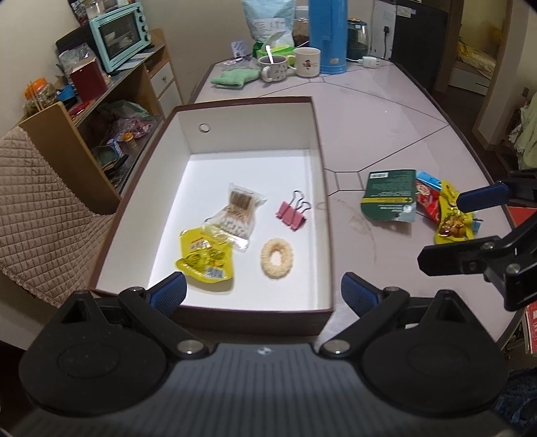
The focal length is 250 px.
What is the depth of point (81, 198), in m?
0.826
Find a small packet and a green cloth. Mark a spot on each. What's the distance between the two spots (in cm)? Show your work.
Small packet: pixel (234, 223), depth ≈ 36.7 cm
Green cloth: pixel (235, 78), depth ≈ 67.6 cm
Gap in the image plane ≈ 42.9 cm
Depth gap = 67.6 − 36.7 = 30.9 cm
Total distance = √(gap in the image plane² + depth gap²) = √(42.9² + 30.9²) = 52.9 cm
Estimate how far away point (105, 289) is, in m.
0.238
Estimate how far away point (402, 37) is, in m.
0.806
